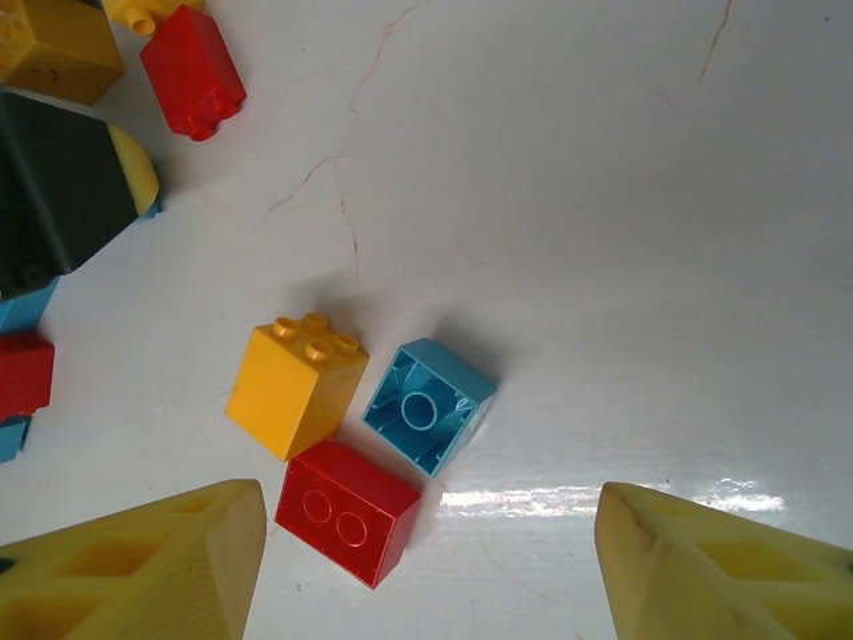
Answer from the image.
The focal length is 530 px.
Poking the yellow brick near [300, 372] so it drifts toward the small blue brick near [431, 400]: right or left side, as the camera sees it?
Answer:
Left
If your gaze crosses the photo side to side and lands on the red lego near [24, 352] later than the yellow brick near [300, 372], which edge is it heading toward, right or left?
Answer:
Left
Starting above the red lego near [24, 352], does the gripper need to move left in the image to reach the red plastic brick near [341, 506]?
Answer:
No
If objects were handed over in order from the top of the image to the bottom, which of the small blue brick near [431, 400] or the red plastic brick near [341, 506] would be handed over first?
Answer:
The small blue brick
